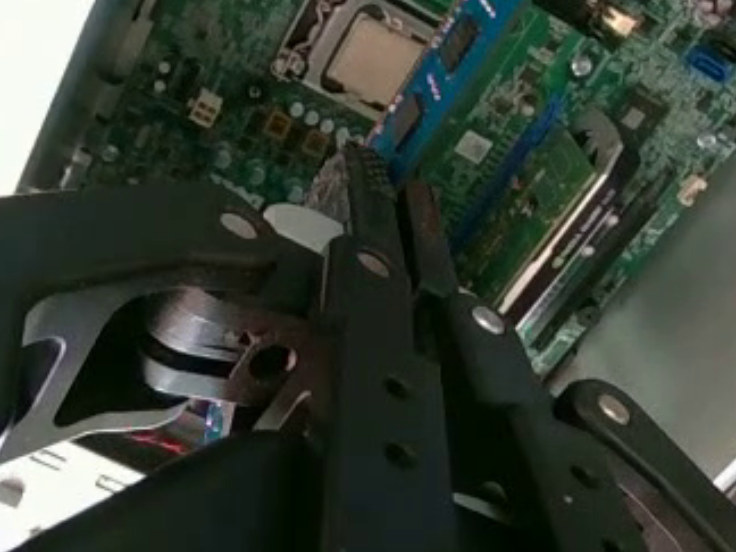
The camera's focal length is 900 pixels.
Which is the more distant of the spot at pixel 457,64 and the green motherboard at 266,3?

green motherboard at 266,3

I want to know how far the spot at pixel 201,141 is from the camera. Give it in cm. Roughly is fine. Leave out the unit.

38

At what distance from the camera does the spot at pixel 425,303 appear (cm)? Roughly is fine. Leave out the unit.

13

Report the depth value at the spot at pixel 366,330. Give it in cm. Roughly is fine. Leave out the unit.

11

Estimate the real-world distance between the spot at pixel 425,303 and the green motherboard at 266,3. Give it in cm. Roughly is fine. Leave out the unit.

26

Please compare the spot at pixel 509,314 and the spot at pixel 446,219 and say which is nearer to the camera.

spot at pixel 509,314

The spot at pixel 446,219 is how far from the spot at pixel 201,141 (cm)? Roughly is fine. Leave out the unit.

11

